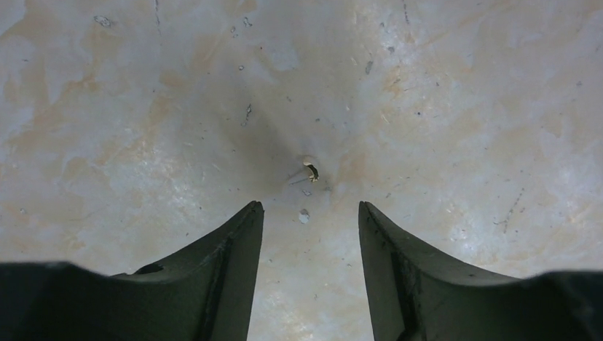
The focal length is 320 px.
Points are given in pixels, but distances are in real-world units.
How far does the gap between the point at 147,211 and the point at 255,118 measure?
0.07 meters

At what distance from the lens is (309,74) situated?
14.7 cm

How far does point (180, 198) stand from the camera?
16.5 centimetres

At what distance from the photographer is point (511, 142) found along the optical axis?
174mm

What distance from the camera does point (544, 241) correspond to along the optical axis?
0.21 m

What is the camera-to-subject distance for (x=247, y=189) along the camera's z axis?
167 mm

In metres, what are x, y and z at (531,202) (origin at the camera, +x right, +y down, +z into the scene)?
(0.145, 0.020, 0.192)

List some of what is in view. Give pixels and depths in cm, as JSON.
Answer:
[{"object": "tiny stud", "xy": [311, 167], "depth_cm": 16.6}]

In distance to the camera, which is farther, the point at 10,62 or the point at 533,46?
the point at 533,46

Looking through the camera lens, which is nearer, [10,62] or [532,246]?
[10,62]

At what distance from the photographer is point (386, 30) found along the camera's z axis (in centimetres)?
14.3

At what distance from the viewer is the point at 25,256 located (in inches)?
6.59

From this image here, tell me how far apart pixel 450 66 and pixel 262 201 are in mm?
118

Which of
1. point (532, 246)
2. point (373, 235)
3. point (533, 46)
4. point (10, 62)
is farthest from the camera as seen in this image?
point (532, 246)

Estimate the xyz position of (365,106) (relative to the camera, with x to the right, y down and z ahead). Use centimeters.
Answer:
(3.2, -3.2, 15.6)

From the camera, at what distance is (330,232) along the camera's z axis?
18.4cm

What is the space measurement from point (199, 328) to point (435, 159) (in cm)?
14.9

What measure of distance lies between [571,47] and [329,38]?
0.13 metres
